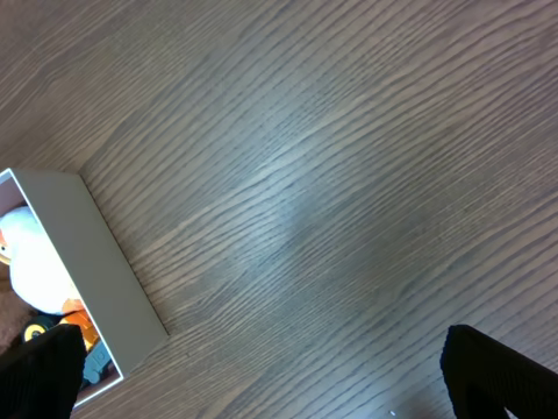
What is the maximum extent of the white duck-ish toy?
10.7 cm
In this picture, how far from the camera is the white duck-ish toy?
32.4 cm
